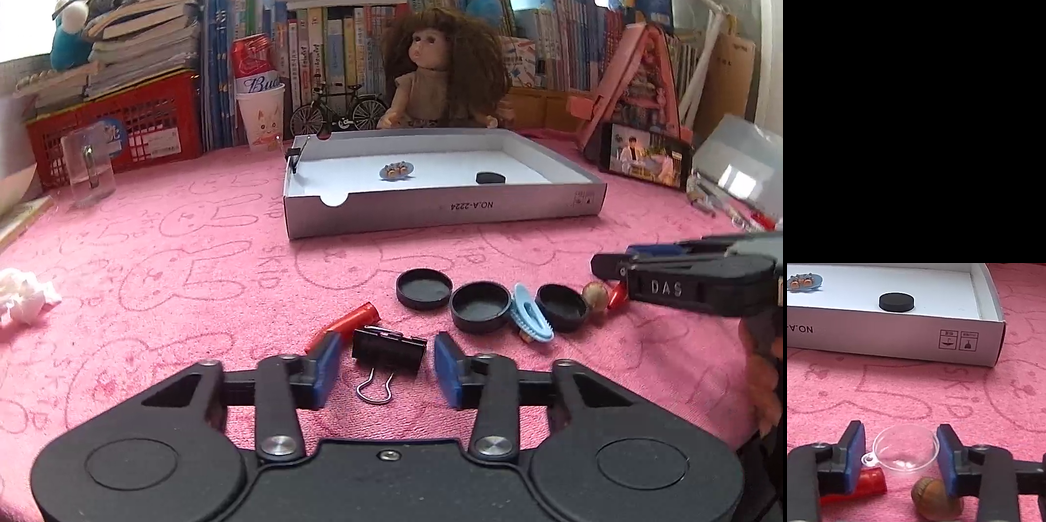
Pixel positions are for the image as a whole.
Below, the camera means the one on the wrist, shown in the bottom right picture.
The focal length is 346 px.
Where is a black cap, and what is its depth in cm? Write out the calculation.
Pixel: (896, 302)
Edge pixels: (878, 302), (914, 302)
Span in pixels = 914 − 878 = 36 px
Real span ≈ 3.3 cm
Depth = focal length × real span / span in pixels = 346 × 3.3 / 36 = 31.7 cm
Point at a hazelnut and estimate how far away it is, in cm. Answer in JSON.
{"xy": [936, 500], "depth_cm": 13.1}
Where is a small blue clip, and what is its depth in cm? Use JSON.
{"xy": [805, 282], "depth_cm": 34.8}
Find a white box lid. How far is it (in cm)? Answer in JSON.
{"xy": [830, 334], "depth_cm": 24.2}
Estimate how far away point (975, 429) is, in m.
0.186
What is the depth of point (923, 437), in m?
0.181
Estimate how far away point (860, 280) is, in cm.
39.1
